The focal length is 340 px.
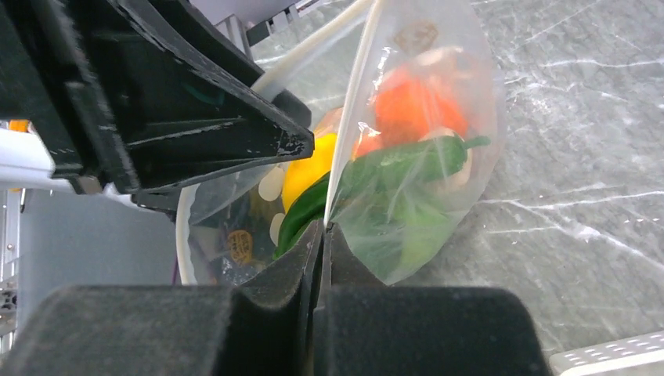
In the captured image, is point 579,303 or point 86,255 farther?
point 86,255

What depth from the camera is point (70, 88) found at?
11.8 cm

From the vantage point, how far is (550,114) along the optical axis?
0.33 m

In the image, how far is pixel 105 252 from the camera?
1.636ft

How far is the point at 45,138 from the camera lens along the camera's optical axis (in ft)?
0.41

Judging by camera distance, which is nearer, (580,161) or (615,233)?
(615,233)

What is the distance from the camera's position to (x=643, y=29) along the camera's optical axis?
319mm

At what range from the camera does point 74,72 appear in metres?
0.12

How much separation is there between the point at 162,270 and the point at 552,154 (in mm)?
479

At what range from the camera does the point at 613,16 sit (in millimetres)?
330

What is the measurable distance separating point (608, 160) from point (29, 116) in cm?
39.9

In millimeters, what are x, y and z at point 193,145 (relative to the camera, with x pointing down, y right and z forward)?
(-18, -64, 151)

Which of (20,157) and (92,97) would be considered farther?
(20,157)

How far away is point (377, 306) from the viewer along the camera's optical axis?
0.106 feet

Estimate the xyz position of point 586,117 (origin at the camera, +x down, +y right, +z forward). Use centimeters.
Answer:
(-6.5, 23.5, 31.8)

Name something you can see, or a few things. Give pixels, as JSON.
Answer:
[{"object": "long dark green vegetable", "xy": [392, 160]}, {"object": "thin whitish zipper strip", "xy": [348, 117]}]

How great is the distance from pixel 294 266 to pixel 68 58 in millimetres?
105
